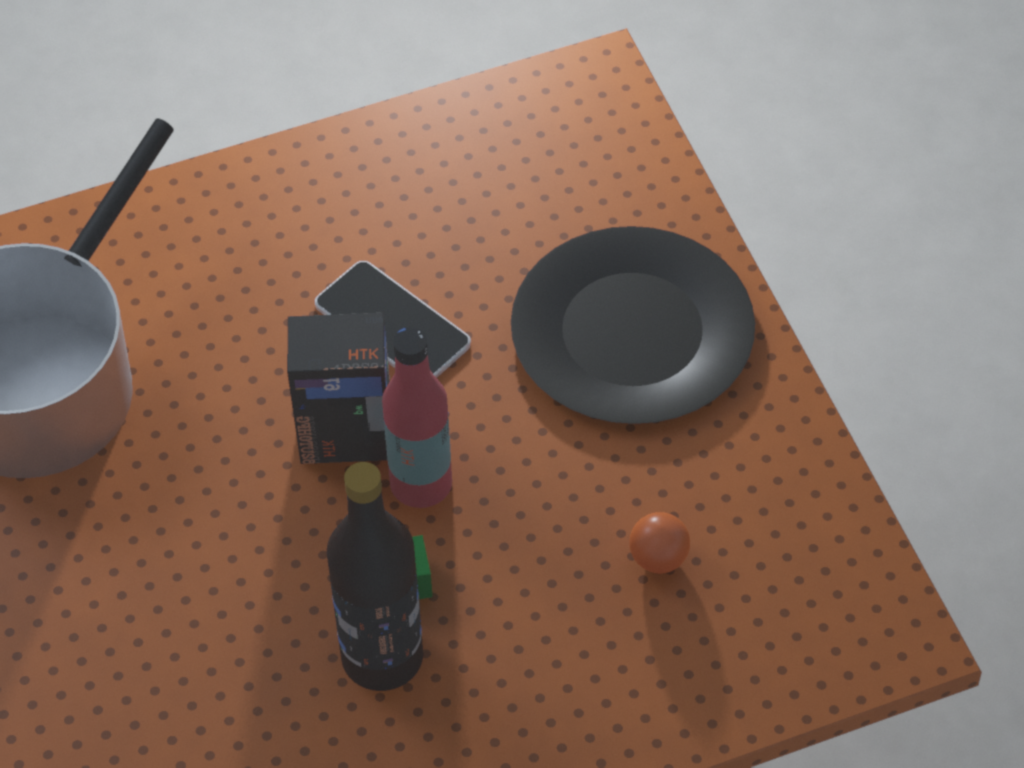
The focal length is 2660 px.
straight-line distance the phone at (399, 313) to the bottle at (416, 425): 26 cm
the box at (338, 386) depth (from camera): 246 cm
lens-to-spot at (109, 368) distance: 252 cm
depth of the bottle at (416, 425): 242 cm
